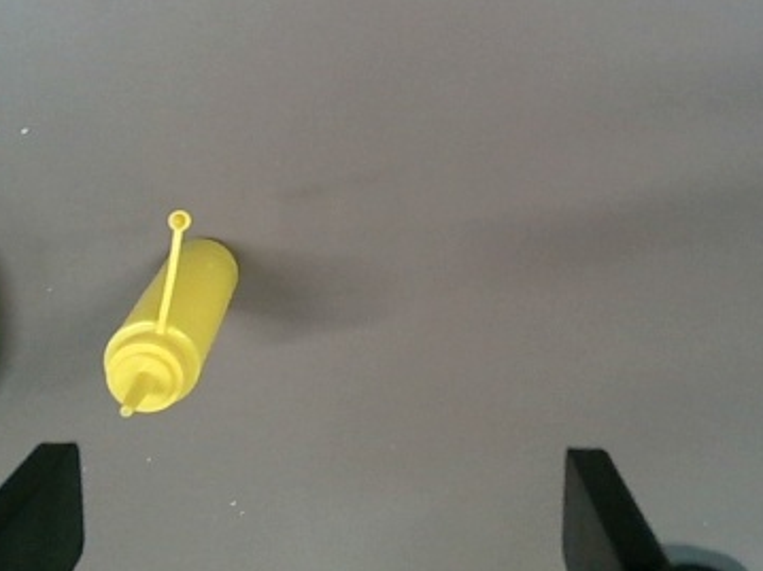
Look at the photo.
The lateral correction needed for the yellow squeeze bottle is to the left.
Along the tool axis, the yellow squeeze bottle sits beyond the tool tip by 23cm.
